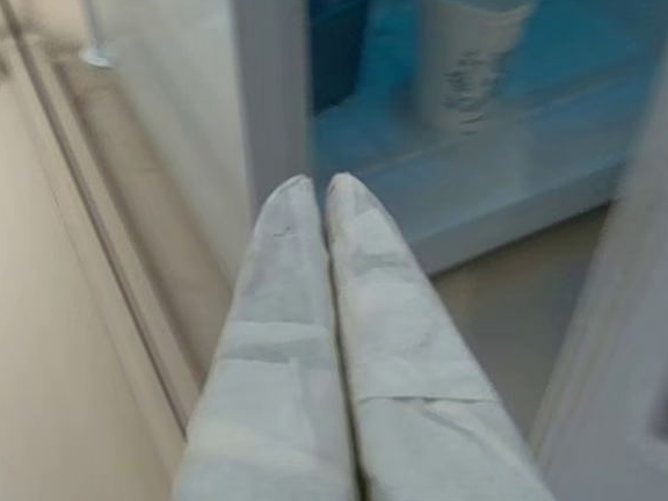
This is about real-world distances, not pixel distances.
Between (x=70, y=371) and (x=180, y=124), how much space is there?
163 millimetres

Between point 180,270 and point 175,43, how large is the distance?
0.569 feet

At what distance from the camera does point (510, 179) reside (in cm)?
48.2

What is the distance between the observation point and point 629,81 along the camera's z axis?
544 millimetres

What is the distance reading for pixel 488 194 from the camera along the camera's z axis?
0.472 metres

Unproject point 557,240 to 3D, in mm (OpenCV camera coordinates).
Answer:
(144, -6, 512)

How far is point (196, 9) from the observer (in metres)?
0.319

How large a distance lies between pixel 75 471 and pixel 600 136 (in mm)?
382

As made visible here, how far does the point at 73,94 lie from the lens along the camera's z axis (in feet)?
2.100

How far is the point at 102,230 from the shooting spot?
511 mm

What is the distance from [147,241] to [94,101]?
0.188 metres

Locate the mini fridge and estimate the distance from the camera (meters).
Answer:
(255,24), 0.288 meters

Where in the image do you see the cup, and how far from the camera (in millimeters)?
(467,36), 453 millimeters

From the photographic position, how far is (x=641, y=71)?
0.552m

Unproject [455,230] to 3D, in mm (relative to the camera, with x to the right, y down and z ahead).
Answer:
(70, -12, 457)

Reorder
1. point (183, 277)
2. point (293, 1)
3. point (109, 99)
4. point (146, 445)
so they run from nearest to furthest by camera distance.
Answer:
point (293, 1) < point (146, 445) < point (183, 277) < point (109, 99)

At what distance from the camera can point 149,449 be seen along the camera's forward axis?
16.03 inches

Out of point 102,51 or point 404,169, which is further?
point 102,51

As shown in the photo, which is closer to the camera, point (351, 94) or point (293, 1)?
point (293, 1)
